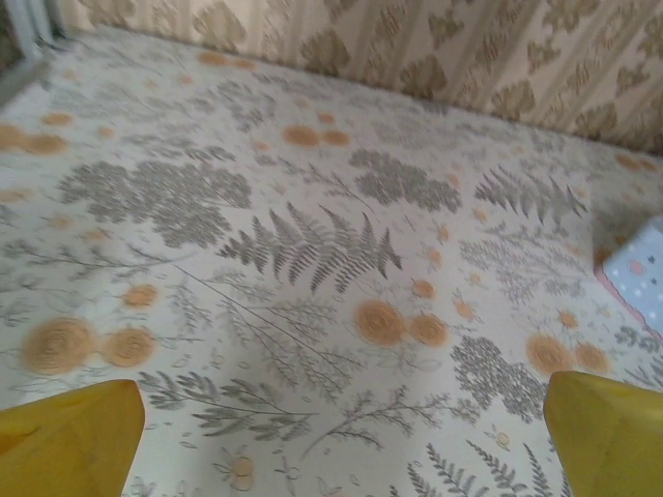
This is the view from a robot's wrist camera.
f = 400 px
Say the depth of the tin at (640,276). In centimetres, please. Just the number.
37.2
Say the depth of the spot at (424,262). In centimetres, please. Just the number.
36.7
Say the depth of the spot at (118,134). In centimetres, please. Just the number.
38.5
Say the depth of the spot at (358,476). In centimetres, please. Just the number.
23.9
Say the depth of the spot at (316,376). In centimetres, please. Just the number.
27.4
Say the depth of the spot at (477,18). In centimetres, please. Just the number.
50.8
